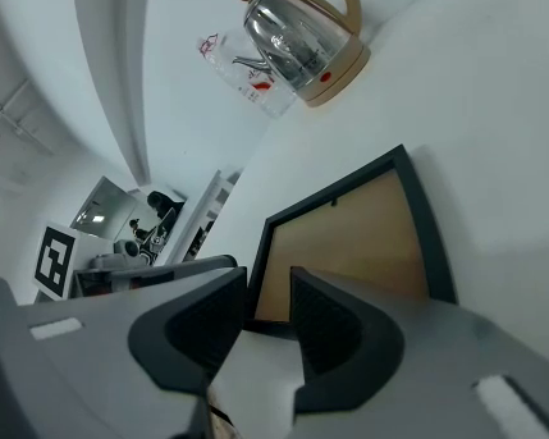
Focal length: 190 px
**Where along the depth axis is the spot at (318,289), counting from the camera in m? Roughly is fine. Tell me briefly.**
Estimated at 0.09m.

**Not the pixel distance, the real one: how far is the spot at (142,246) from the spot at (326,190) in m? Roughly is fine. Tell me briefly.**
They're about 1.64m apart.

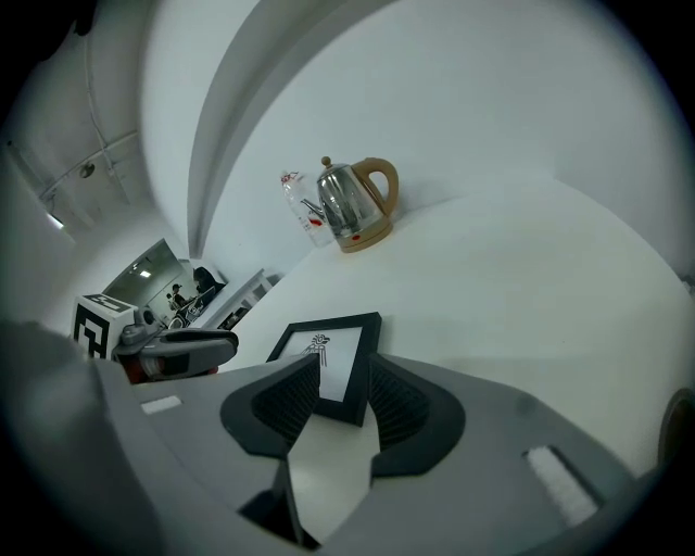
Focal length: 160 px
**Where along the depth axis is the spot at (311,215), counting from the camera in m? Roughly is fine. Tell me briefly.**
Estimated at 0.53m.

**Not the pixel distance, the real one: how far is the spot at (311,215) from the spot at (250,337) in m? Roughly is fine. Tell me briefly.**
They're about 0.41m apart.

